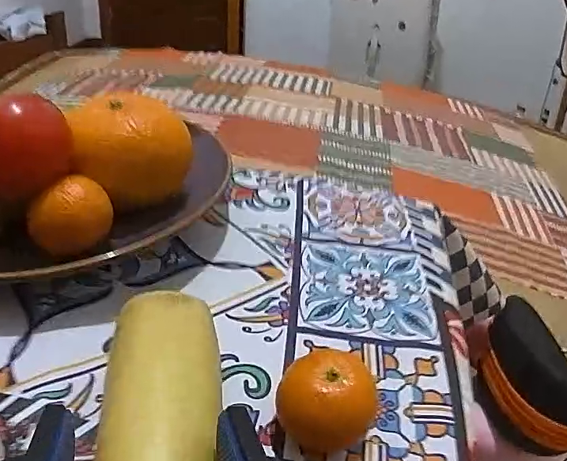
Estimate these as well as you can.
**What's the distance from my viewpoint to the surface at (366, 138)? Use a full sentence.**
The photo places the surface at (366, 138) at a depth of 35.4 in.

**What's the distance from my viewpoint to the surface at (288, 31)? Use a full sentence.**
The photo places the surface at (288, 31) at a depth of 79.7 in.

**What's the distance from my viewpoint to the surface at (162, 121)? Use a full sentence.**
The photo places the surface at (162, 121) at a depth of 8.7 in.

